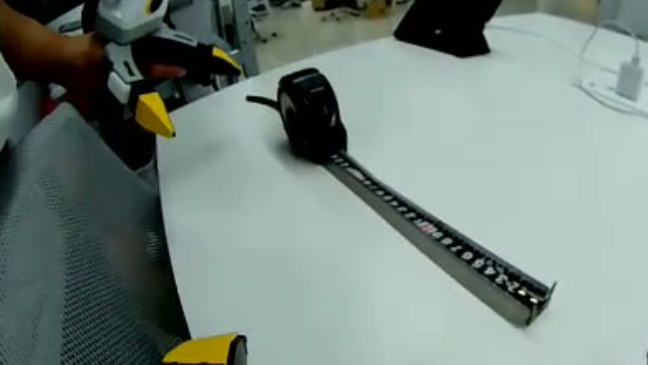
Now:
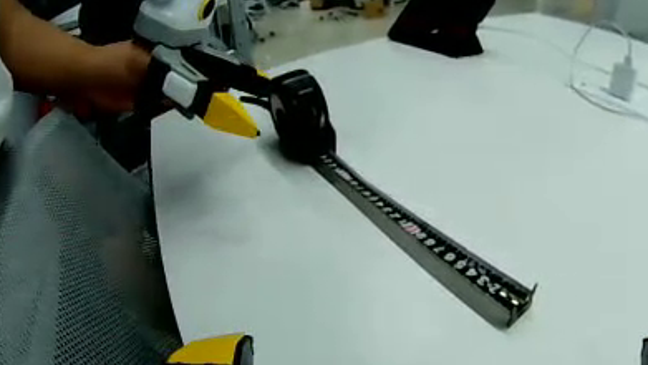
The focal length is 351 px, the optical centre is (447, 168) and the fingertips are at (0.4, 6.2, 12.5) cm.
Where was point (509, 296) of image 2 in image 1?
[528, 295]
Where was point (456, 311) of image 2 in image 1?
[472, 309]
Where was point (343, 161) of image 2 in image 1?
[355, 161]
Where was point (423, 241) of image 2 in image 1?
[440, 240]
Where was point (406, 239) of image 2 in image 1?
[422, 238]
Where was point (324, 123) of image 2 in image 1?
[335, 122]
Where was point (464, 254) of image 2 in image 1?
[482, 253]
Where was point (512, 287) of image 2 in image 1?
[531, 286]
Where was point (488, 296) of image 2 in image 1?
[507, 294]
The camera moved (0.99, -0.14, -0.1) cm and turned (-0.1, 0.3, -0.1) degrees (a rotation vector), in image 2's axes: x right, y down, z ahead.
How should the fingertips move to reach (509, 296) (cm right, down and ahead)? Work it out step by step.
Same point in image 1: (528, 295)
Lens distortion: too large to triangulate
Depth by eye ≈ 20.0 cm
Right of the camera ≈ 3.7 cm
Down from the camera ≈ 7.7 cm
From the fingertips = (right, down, depth) - fingertips = (3.7, 7.7, 20.0) - (0.4, 6.2, 12.5) = (3.3, 1.5, 7.5) cm
Would the fingertips close on that exact spot? no
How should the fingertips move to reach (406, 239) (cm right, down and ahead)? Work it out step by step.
Same point in image 1: (422, 238)
Lens distortion: small
Without the rotation = (422, 238) rotated by (0.1, -0.3, 0.1) degrees = (420, 237)
Disparity in x = 420 - 406 = 14 px
Pixels from centre = 420 - 447 = -27 px
Depth = (focal length × move right - pixels from centre × move ahead) / disparity = (351 × 0.99 - (-27) × (-0.1)) / 14 = (347.49 - 2.7) / 14 = 344.79 / 14 = 24.6 cm
Right of the camera = (x - centre x) × depth / focal length = (406 - 447) × 24.6 / 351 = -2.9 cm
Down from the camera = (y - centre y) × depth / focal length = (239 - 168) × 24.6 / 351 = 5.0 cm
From the fingertips = (right, down, depth) - fingertips = (-2.9, 5.0, 24.6) - (0.4, 6.2, 12.5) = (-3.3, -1.2, 12.1) cm
Would the fingertips close on that exact spot? no
